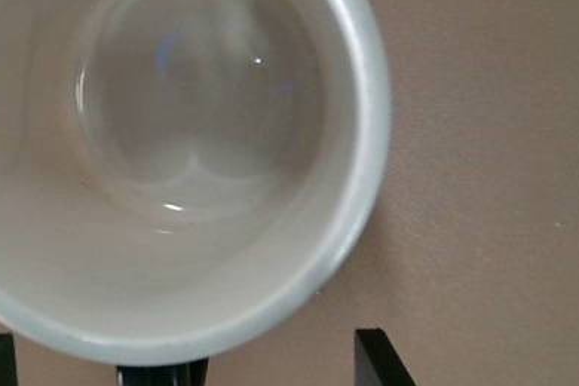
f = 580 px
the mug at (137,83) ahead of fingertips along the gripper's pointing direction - 0.037m
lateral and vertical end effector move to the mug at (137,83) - 0.018m to the left, 0.071m up
